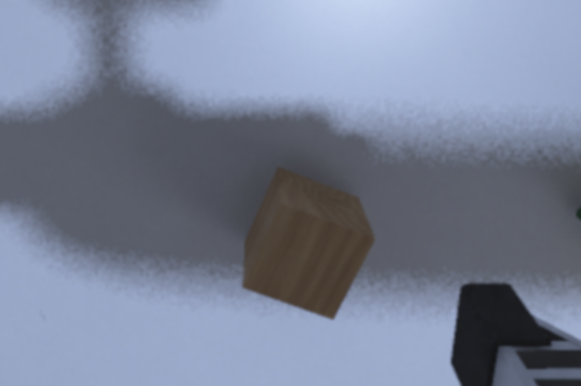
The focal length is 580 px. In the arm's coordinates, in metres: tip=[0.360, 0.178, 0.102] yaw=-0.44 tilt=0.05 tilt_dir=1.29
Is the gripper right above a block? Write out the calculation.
Block: pixel (306, 244)
Where the gripper would land: (231, 135)
Offset right in the picture: about 0.028 m
Offset up in the picture: about -0.028 m
Picture right, in the arm's axes = (cos(yaw), sin(yaw)) = (cos(-0.44), sin(-0.44)) = (0.905, -0.426)
Picture up, in the arm's axes = (-sin(yaw), cos(yaw)) = (0.426, 0.905)
Move = offset right * picture right + offset up * picture up = 0.028 * (0.905, -0.426) + (-0.028) * (0.426, 0.905) = (0.013, -0.037) m
Goal = tip + move = (0.360, 0.178) + (0.013, -0.037) = (0.373, 0.141) m
Distance to move = sqrt(0.013^2 + (-0.037)^2) = 0.039 m
Lined up (within 0.02 m)? 0.039 >= 0.02, so no
